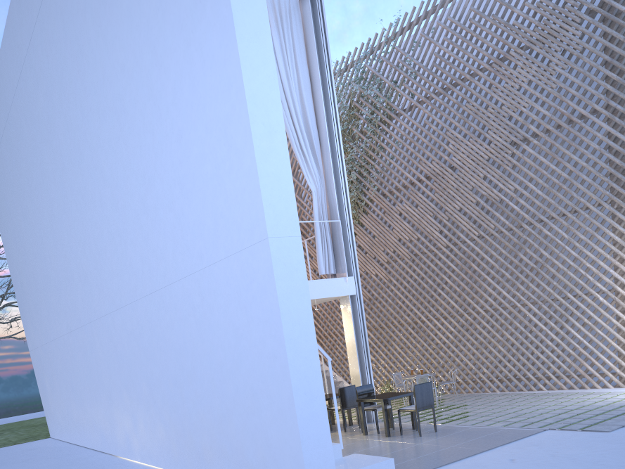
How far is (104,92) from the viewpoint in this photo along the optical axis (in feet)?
15.4

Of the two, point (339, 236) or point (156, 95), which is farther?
point (339, 236)

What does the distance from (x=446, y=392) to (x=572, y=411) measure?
2.46 metres

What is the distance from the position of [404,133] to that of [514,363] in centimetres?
292

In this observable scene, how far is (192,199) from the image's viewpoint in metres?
3.65

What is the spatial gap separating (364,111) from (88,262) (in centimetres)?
390

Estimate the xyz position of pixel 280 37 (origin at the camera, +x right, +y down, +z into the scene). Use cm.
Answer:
(-27, -154, 587)

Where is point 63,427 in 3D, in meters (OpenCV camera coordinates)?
(-3.54, 2.58, 7.83)

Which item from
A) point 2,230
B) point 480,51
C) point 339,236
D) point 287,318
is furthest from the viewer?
point 2,230

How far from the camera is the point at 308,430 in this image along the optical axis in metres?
2.85

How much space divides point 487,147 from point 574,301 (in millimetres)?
1826

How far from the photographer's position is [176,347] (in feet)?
13.4

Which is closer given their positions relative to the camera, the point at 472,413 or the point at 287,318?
the point at 287,318

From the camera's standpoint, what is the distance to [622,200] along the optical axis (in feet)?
18.6

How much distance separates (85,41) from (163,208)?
157 cm

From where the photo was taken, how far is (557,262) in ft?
19.5

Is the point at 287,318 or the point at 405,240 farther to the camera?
the point at 405,240

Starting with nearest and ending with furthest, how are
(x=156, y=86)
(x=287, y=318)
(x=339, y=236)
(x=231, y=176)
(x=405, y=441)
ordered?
(x=287, y=318)
(x=231, y=176)
(x=156, y=86)
(x=405, y=441)
(x=339, y=236)

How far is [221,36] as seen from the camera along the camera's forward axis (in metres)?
3.24

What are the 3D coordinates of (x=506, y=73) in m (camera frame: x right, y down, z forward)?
(1.87, -1.43, 6.54)

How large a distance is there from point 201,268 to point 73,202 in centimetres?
264

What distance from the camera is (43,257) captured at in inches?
282

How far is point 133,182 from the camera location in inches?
173
